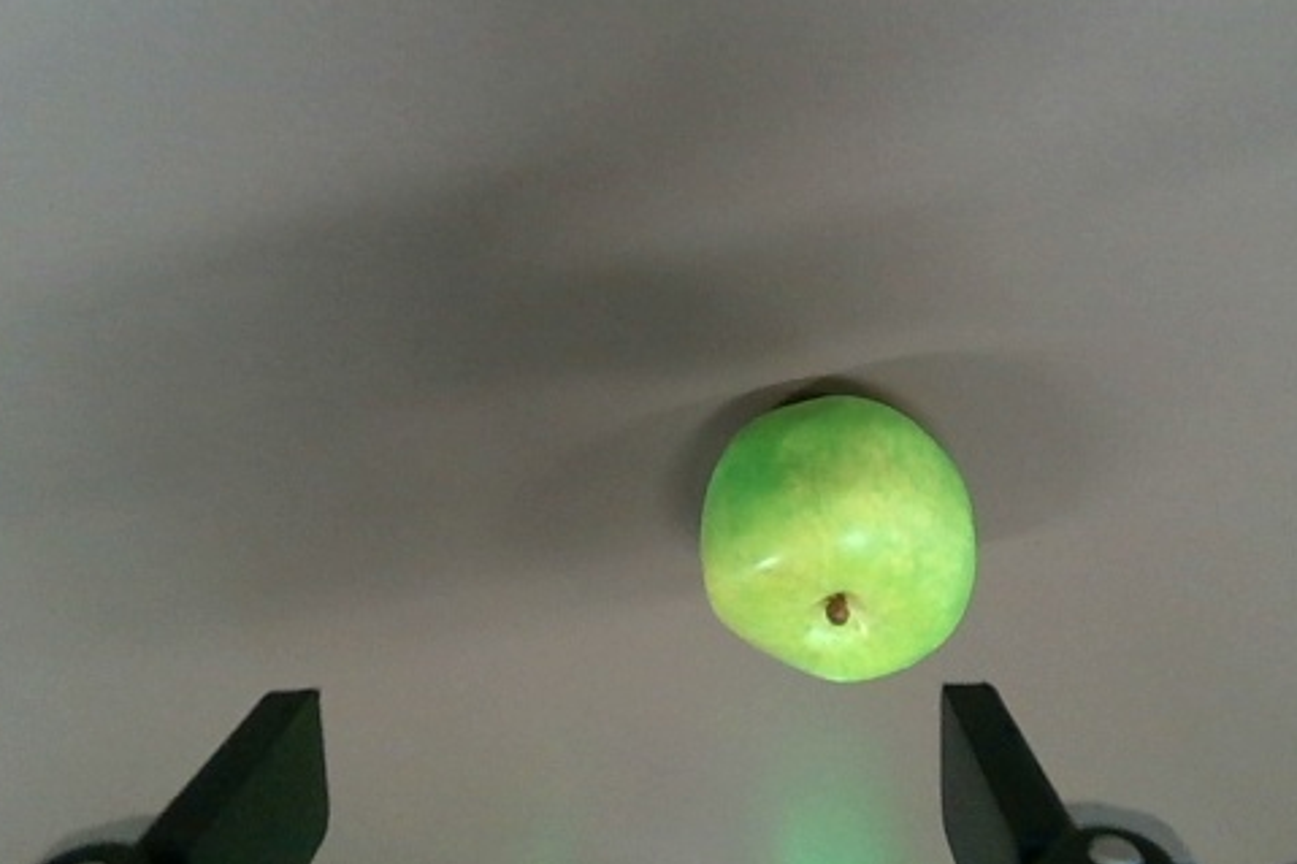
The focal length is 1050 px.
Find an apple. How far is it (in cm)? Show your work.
Pixel: (838, 510)
Endpoints: (839, 396), (839, 681)
Size in pixels = 681 - 396 = 285 px
Physical size: about 8.3 cm
Depth = focal length * physical size / size in pixels = 1050 * 8.3 / 285 = 30.6 cm
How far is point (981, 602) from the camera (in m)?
0.380
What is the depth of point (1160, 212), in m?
0.293
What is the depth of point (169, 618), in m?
0.405
